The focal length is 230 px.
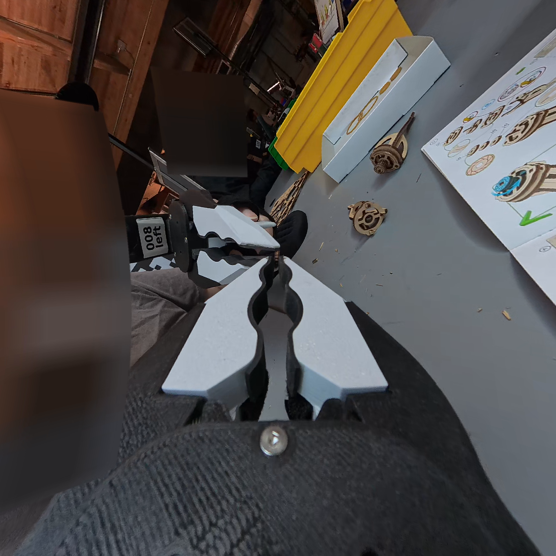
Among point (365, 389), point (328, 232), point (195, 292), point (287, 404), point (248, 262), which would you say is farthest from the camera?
point (195, 292)

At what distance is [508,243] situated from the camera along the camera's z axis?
11.9cm

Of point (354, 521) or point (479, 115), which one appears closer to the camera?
point (354, 521)

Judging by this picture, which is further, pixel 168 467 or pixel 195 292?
pixel 195 292

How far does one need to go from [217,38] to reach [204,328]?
22.506 ft

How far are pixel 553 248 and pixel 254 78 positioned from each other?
6441mm

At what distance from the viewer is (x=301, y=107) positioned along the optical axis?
0.44 m

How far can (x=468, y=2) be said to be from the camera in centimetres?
29.2

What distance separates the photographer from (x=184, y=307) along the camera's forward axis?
43.7cm

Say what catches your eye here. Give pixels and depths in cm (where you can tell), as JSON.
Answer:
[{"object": "hub", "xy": [367, 218], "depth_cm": 22.3}, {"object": "gear", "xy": [276, 256]}, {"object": "yellow bin", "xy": [340, 84], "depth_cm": 42.5}, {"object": "white tray", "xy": [385, 99], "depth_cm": 28.0}, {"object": "axle", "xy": [388, 150], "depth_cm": 23.2}]

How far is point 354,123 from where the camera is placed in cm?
44.0

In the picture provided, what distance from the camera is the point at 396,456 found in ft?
0.16

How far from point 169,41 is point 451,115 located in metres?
5.81

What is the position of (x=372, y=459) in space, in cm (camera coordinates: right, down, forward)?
(1.9, 3.7, 4.7)

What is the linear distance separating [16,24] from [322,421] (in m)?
4.49

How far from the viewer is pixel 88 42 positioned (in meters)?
2.82

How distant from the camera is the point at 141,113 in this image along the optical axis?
4.46 m

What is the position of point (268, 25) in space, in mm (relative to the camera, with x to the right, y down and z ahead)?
(-189, -4917, 4535)
